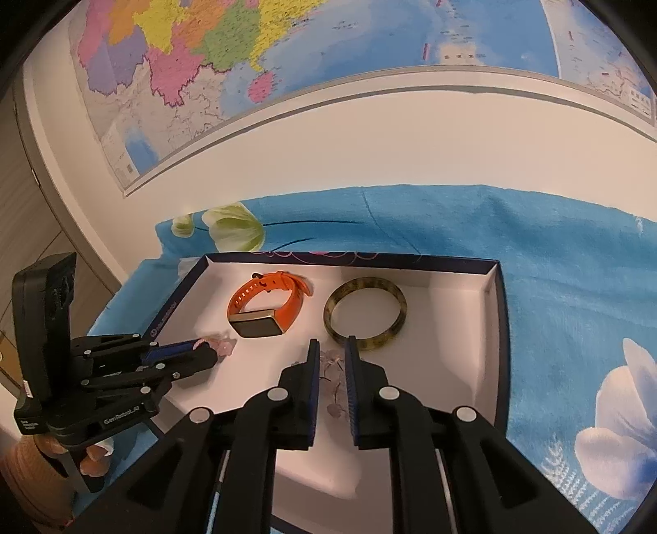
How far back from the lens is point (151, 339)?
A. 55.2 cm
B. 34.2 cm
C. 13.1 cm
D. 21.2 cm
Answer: D
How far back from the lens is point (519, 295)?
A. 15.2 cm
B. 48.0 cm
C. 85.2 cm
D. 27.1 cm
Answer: A
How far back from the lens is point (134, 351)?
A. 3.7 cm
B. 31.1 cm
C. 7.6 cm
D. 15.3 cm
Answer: D
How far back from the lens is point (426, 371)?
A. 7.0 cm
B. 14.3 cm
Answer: B
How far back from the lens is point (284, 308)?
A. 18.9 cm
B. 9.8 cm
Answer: A
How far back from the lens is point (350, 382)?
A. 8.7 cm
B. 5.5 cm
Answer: A
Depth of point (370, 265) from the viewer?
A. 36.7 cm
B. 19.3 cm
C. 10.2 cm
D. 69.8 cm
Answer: B
